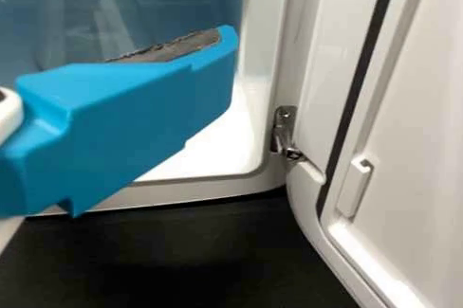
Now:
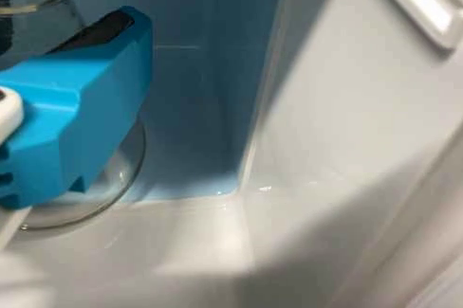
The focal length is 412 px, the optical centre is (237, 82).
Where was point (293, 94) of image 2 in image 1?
out of view
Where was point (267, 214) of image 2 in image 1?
[251, 72]
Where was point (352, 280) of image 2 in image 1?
[283, 50]
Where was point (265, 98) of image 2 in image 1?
out of view
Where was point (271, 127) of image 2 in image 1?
[250, 9]
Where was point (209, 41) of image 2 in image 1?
out of view
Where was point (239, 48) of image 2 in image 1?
out of view
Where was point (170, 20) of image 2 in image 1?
out of view
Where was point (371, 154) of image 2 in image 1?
out of view
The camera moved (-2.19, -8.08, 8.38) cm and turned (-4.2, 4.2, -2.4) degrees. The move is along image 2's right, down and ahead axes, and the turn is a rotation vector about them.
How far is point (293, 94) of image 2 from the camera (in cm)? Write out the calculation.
Match in image 1: out of view, so can't triangulate
Depth ≈ 14.0 cm
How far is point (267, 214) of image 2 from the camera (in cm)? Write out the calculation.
Match in image 1: (251, 72)
Lens distortion: small
Corrected for the turn = (251, 72) rotated by (4.2, -4.2, 2.4) degrees = (222, 42)
Shift in y = 42 − 214 = -172 px
Pixels from centre = 42 − 82 = -40 px
Depth = (focal length × move down − pixels from centre × move ahead) / shift = (412 × (-8.08) − (-40) × 8.38) / (-172) = (-3328.96 − (-335.2)) / (-172) = -2993.76 / (-172) = 17.4 cm
